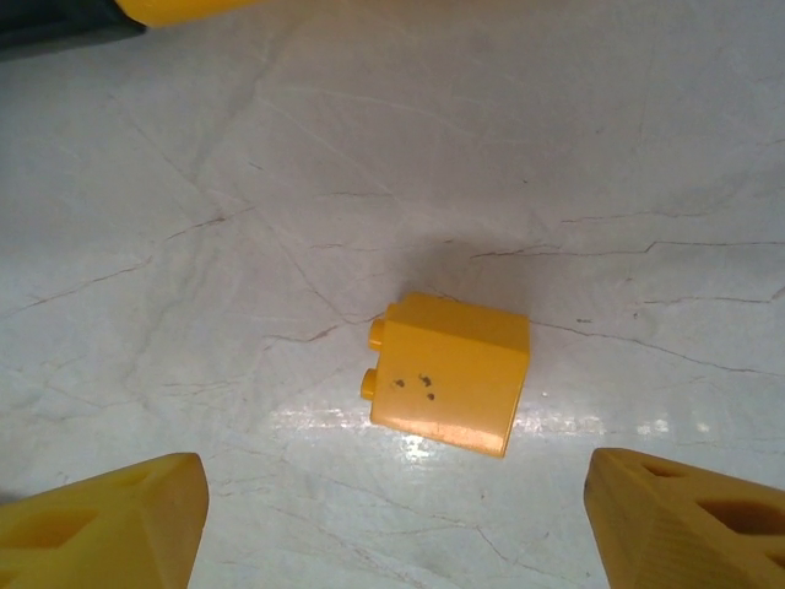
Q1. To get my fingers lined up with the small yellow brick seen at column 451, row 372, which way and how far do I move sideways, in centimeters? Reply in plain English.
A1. Close to 1.5 cm right.

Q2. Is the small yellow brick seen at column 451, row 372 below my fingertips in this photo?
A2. No.

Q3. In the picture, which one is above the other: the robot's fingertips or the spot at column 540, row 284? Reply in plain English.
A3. In the picture, the spot at column 540, row 284 is above the robot's fingertips.

